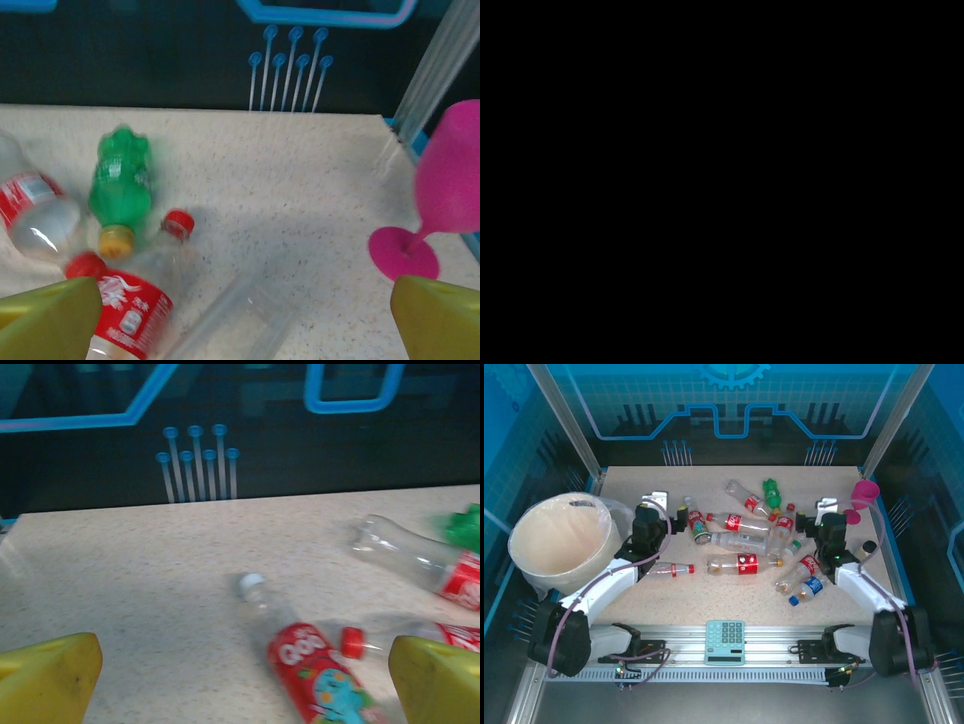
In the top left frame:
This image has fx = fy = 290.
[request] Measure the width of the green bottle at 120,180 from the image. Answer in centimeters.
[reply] Roughly 5.6 cm.
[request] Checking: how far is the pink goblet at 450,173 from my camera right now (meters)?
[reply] It's 0.207 m away.
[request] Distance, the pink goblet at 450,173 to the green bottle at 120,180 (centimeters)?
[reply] It comes to 28.1 cm.
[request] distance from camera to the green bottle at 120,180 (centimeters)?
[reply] Maybe 28.9 cm.
